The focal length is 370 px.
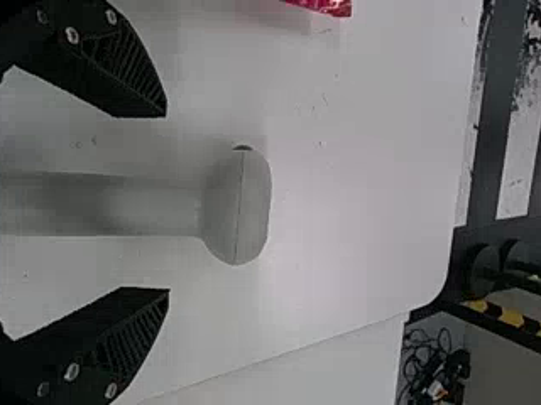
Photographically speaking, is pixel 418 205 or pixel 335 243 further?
pixel 418 205

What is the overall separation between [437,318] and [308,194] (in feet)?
6.08

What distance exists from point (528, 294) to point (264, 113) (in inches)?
98.66

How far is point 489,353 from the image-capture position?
6.289 feet

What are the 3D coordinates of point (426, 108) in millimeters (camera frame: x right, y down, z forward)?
(160, -96, 362)

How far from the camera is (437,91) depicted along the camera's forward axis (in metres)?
0.37

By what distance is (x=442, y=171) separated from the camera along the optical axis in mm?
394

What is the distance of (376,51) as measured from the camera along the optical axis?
0.31 metres

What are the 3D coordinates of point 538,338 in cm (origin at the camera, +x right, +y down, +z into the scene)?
(83.4, 42.5, 107.5)

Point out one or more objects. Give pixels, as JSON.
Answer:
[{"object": "scanner", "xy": [234, 208]}]

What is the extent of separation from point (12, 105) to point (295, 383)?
1.086 ft

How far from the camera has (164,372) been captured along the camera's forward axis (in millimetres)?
260

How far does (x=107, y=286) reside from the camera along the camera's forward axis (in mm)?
231

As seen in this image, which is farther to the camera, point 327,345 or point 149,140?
point 327,345

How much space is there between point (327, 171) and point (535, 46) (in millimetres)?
2324

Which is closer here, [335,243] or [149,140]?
[149,140]

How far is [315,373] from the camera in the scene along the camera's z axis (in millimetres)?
385

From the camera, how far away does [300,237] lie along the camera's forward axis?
30.3 cm
